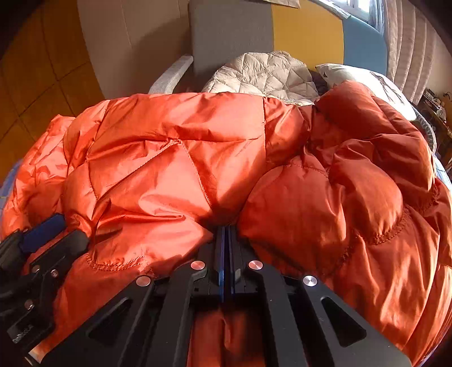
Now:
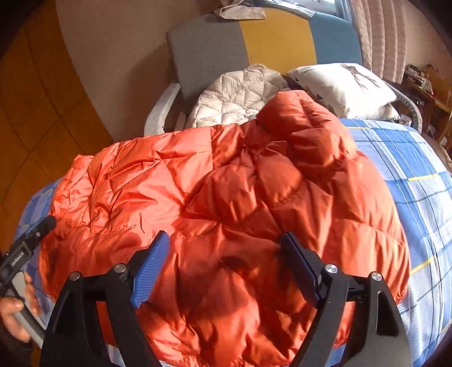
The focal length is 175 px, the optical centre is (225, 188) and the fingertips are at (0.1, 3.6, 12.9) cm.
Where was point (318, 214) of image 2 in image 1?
[430, 259]
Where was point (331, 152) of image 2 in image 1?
[431, 173]
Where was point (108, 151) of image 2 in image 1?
[91, 113]
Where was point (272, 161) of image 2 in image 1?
[365, 168]
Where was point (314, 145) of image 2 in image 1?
[414, 158]
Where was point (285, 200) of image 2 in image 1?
[390, 234]
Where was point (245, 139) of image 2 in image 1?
[309, 130]
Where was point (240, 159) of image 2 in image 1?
[303, 158]
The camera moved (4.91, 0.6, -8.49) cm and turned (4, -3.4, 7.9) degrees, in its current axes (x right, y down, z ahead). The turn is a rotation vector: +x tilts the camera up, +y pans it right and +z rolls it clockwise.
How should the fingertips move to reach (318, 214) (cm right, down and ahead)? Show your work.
Match in image 1: (430, 259)
Lens distortion: too large to triangulate
Estimated depth: about 11.6 cm
Right of the camera: about 6.9 cm
Down from the camera: about 1.9 cm
From the fingertips = (right, down, depth) - fingertips = (6.9, 1.9, 11.6) - (0.1, 3.6, 12.9) = (6.8, -1.7, -1.3) cm
If I closed now, would that point be between the fingertips? no
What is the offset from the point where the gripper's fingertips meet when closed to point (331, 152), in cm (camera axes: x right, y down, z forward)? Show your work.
Match in image 1: (431, 173)
Lens distortion: too large to triangulate
Estimated depth: about 13.5 cm
Right of the camera: about 9.5 cm
Down from the camera: about -3.3 cm
From the fingertips = (right, down, depth) - fingertips = (9.5, -3.3, 13.5) - (0.1, 3.6, 12.9) = (9.4, -6.9, 0.6) cm
If I closed now, would that point be between the fingertips? no
